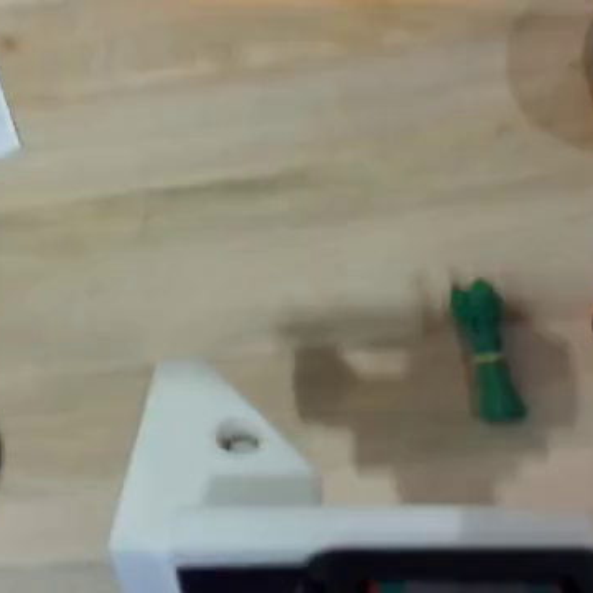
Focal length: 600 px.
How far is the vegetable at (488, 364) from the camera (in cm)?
42.8
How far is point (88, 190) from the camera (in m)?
0.493
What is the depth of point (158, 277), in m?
0.468
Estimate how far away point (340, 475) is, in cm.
42.3
